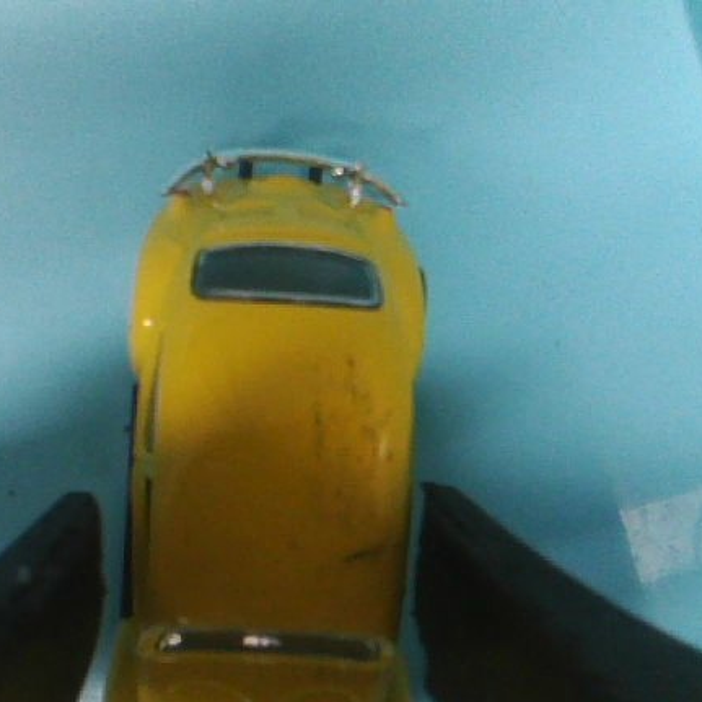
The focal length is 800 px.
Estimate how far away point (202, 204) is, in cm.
11.5
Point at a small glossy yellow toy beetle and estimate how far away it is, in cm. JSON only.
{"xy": [279, 302], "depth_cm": 10.5}
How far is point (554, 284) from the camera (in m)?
0.15
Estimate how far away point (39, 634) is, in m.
0.10
